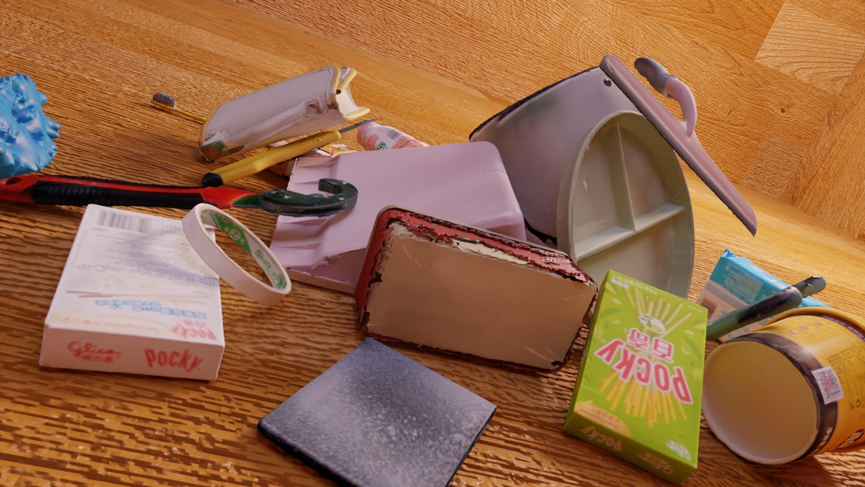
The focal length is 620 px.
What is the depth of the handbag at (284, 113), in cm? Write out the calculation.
Opposite edges: (202, 155), (366, 108)
Real span: about 17.6 cm
Span in pixels = sqrt((366 - 202)^2 + (155 - 108)^2) = 171 px
Distance from the camera = focal length * real span / span in pixels = 620 * 17.6 / 171 = 63.8 cm
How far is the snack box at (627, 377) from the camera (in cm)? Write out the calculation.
Opposite edges: (669, 293), (627, 460)
Real span: about 12.7 cm
Span in pixels = sqrt((669 - 627)^2 + (460 - 293)^2) = 172 px
Distance from the camera = focal length * real span / span in pixels = 620 * 12.7 / 172 = 45.8 cm
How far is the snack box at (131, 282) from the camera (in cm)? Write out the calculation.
Opposite edges: (44, 322), (222, 322)
Real span: about 10.9 cm
Span in pixels = 222 - 44 = 178 px
Distance from the camera = focal length * real span / span in pixels = 620 * 10.9 / 178 = 38.0 cm
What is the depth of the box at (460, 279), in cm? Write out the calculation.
Opposite edges: (363, 264), (582, 324)
Real span: about 16.7 cm
Span in pixels = sqrt((582 - 363)^2 + (324 - 264)^2) = 227 px
Distance from the camera = focal length * real span / span in pixels = 620 * 16.7 / 227 = 45.6 cm
